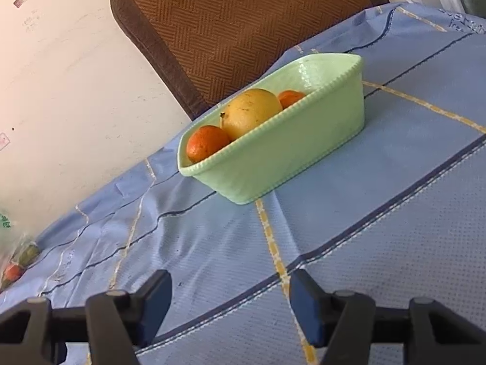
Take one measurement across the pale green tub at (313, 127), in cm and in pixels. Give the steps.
True size ≈ 14.9 cm
Edges: (194, 177), (361, 77)
Size in pixels = √((361 − 194)² + (177 − 77)²) = 195 px
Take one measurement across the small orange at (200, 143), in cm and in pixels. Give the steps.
True size ≈ 3.9 cm
Edges: (186, 153), (223, 130)
Size in pixels = √((223 − 186)² + (153 − 130)²) = 44 px
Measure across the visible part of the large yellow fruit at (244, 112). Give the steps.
True size ≈ 5.7 cm
Edges: (221, 127), (274, 94)
Size in pixels = √((274 − 221)² + (127 − 94)²) = 62 px
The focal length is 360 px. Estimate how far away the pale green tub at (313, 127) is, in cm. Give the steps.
Depth = focal length × true size / size in pixels = 360 × 14.9 / 195 = 27.5 cm
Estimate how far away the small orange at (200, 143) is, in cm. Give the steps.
Depth = focal length × true size / size in pixels = 360 × 3.9 / 44 = 31.9 cm
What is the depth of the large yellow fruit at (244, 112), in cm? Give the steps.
Depth = focal length × true size / size in pixels = 360 × 5.7 / 62 = 33.1 cm
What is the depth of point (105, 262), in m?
0.375
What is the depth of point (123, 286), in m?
0.300
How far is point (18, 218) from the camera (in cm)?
64.8
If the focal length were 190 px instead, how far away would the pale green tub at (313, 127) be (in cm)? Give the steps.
Depth = focal length × true size / size in pixels = 190 × 14.9 / 195 = 14.5 cm
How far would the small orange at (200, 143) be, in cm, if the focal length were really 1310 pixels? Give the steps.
Depth = focal length × true size / size in pixels = 1310 × 3.9 / 44 = 116.1 cm
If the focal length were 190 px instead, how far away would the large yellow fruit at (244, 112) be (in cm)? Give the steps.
Depth = focal length × true size / size in pixels = 190 × 5.7 / 62 = 17.5 cm
